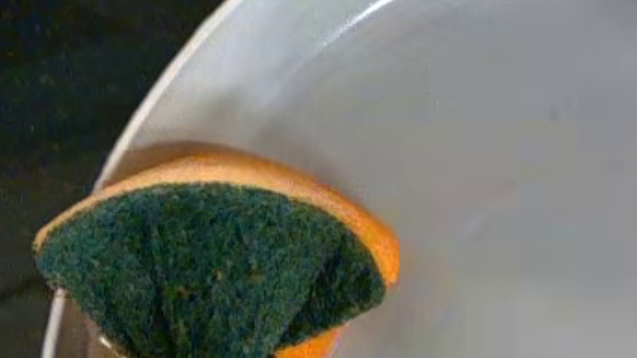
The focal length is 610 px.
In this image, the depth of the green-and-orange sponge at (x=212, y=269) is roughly 7.9 centimetres.
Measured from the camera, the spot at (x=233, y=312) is 7.9 centimetres away.
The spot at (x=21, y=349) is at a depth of 10.7 centimetres.
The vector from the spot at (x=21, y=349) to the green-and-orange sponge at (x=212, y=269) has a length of 5.4 centimetres.
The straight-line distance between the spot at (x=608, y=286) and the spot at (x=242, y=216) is 6.9 centimetres.
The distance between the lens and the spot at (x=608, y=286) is 11.3 centimetres.
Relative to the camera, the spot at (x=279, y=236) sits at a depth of 8.2 centimetres.
